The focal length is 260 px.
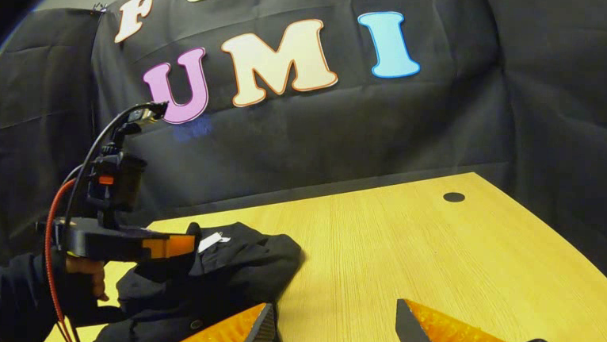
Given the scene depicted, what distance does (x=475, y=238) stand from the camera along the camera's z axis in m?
0.374

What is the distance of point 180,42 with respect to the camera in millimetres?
801

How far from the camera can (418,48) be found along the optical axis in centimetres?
73.7

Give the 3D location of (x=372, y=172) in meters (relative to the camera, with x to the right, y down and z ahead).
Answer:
(0.234, 0.001, 0.877)

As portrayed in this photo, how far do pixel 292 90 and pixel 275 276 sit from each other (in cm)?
66.1

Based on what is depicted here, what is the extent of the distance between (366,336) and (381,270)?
13.8cm

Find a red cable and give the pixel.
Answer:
(48, 263)

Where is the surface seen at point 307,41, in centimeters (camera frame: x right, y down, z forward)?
(0.1, -49.5, 77.6)

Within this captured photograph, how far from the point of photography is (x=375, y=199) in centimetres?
62.9

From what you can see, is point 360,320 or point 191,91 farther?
point 191,91

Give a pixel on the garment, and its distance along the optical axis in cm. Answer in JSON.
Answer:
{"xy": [252, 263], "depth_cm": 42.1}

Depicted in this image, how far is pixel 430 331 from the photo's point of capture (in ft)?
0.282

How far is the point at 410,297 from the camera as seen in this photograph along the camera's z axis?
0.283 metres

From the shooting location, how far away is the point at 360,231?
49.3 cm

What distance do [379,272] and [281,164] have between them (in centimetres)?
61.2

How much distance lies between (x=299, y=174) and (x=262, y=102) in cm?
30.9

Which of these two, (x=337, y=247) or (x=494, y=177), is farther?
(x=494, y=177)

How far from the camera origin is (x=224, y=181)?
0.934m

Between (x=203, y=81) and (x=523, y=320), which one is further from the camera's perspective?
(x=203, y=81)
